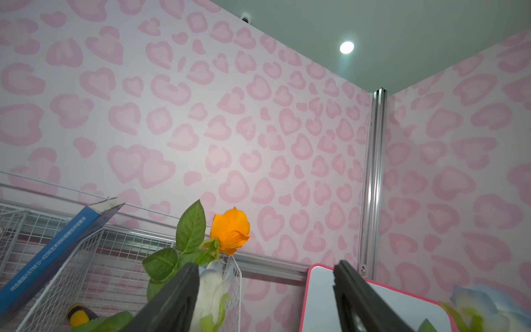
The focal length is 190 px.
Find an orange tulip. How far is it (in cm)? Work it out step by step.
Position in the image: (231, 227)
Endpoints: (220, 214), (242, 245)
Span in the image = √((242 − 220)² + (245 − 214)²) = 38 px
Physical span ≈ 5.5 cm
Distance = focal length × physical span ÷ span in the image = 190 × 5.5 ÷ 38 = 27.5 cm
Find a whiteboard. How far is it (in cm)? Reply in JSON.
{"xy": [413, 308], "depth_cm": 37.4}
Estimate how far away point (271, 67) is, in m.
0.537
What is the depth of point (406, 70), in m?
0.547
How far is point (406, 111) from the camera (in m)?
0.571
